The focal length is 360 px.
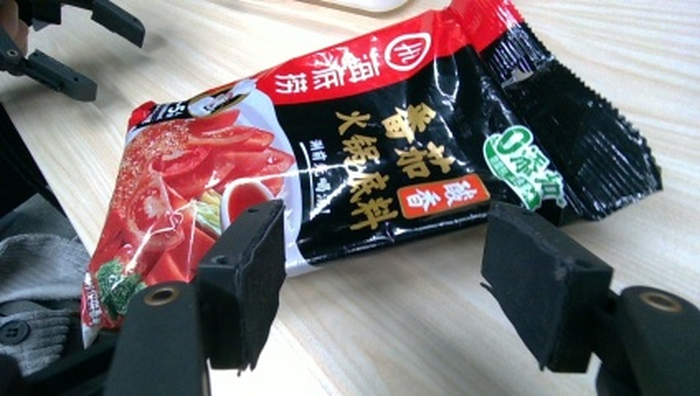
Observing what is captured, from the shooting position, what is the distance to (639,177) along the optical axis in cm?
11.5

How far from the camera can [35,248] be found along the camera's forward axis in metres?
0.309

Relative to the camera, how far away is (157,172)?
16.6cm

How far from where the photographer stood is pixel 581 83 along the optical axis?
0.135 meters

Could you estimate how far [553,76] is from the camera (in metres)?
0.145

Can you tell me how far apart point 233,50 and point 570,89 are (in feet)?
0.812

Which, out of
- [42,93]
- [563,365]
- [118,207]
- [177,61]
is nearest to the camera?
[563,365]

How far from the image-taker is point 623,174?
11.8cm

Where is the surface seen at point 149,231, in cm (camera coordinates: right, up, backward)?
(-8.3, -1.4, -14.8)

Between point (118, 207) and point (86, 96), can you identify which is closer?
point (118, 207)

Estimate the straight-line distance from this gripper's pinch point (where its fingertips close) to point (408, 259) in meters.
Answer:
0.050

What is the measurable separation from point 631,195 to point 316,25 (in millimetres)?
239

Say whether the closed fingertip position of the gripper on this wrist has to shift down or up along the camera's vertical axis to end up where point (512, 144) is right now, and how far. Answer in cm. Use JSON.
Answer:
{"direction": "up", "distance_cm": 2.7}

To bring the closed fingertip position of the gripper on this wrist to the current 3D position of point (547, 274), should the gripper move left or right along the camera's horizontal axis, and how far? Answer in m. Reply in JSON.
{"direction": "right", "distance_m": 0.031}

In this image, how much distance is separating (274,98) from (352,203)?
81mm

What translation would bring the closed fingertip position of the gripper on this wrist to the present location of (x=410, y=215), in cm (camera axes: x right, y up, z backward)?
(1.5, 0.0, -2.6)

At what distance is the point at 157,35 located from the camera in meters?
0.345

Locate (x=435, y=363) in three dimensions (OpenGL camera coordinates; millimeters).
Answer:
(31, -61, -131)

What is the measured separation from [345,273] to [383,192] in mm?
41

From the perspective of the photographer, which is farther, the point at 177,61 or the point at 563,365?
the point at 177,61

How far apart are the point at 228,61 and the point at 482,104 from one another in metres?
0.210

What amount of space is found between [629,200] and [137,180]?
19.6 cm

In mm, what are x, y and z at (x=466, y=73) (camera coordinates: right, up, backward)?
(54, 57, -165)

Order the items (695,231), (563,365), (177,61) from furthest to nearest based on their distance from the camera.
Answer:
(177,61) → (695,231) → (563,365)

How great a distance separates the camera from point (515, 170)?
0.442 ft

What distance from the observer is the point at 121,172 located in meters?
0.176

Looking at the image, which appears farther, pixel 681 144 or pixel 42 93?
pixel 42 93
